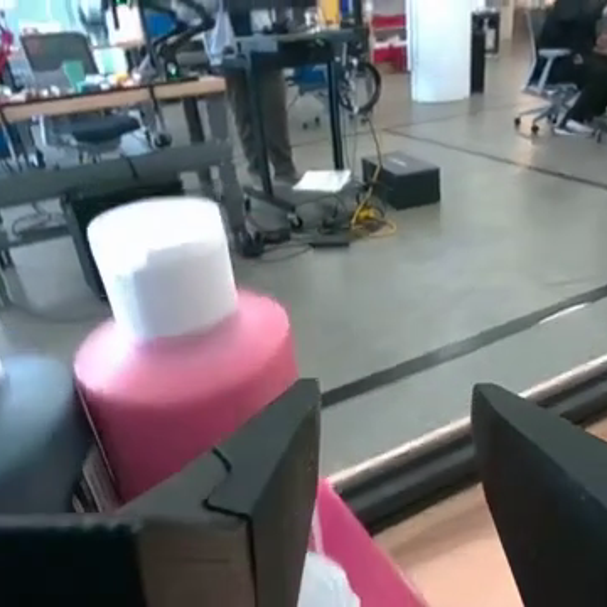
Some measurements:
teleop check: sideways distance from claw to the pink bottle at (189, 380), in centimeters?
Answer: Left by 4.2 cm.
